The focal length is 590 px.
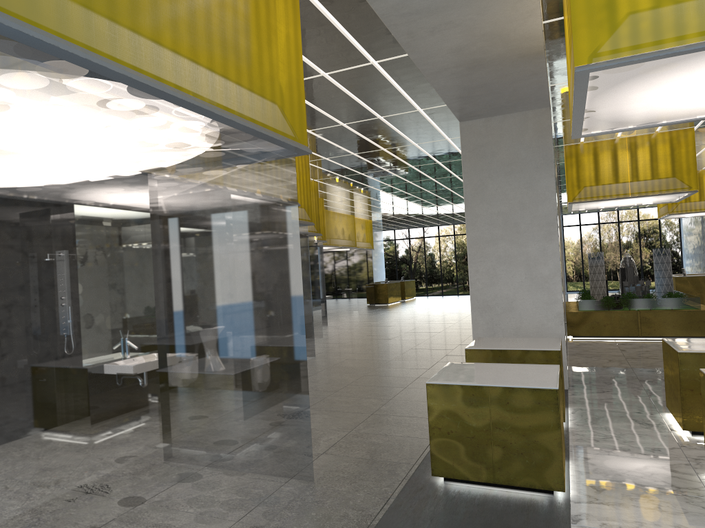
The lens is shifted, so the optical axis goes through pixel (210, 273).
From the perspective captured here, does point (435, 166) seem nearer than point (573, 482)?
No

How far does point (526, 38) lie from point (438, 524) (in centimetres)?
618

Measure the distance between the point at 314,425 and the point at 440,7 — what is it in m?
6.19

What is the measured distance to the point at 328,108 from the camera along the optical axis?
12404 mm

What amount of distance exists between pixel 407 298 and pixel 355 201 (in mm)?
19287

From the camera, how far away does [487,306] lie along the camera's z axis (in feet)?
38.6

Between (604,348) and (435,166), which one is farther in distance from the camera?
(435,166)

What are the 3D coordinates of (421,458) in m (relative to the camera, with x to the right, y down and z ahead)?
(2.70, 2.37, 7.52)

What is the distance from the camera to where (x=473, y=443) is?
635 cm

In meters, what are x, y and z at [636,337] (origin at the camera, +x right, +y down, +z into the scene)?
(12.70, 1.92, 17.49)

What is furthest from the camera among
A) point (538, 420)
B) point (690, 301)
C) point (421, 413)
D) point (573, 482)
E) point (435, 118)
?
point (690, 301)

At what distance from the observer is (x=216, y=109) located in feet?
16.6

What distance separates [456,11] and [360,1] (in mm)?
1291

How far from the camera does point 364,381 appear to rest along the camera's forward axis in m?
13.0

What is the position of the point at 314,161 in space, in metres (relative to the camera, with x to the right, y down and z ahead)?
(3.23, -3.44, 18.08)

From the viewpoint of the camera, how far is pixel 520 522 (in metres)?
5.51

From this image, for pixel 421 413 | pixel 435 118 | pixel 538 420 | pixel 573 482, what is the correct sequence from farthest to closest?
pixel 435 118
pixel 421 413
pixel 573 482
pixel 538 420

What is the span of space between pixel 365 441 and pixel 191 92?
581 cm

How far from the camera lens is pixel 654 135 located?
1663 centimetres

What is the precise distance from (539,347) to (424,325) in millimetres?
16581

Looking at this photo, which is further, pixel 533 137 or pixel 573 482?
pixel 533 137

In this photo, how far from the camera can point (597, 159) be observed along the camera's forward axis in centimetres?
1732

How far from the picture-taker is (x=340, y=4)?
24.9ft
